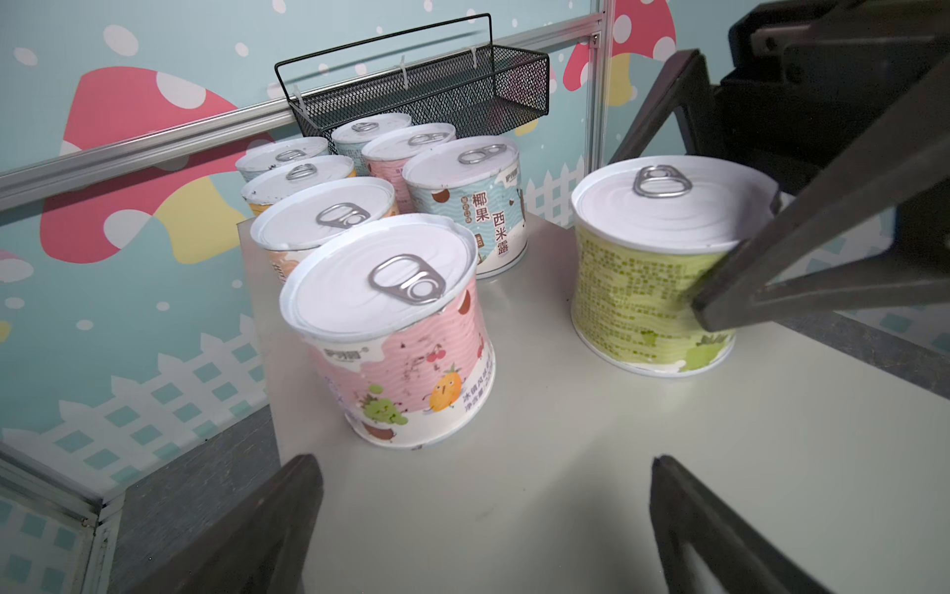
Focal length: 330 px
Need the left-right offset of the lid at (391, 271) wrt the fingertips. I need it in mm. left by 33 millimeters
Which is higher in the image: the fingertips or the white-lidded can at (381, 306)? the white-lidded can at (381, 306)
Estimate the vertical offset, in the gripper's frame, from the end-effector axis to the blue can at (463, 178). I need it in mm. up by 55 millimeters
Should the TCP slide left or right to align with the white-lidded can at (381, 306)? left
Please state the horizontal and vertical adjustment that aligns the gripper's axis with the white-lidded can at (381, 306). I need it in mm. left by 33 millimeters / up by 32 millimeters
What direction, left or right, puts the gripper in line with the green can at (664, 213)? right
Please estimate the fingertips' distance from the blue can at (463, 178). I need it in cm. roughly 14.2 centimeters
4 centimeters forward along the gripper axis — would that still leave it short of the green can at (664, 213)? yes
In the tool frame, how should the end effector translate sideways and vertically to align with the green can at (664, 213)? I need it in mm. right by 71 millimeters / up by 55 millimeters
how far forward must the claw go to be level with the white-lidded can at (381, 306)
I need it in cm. roughly 3.7 centimeters
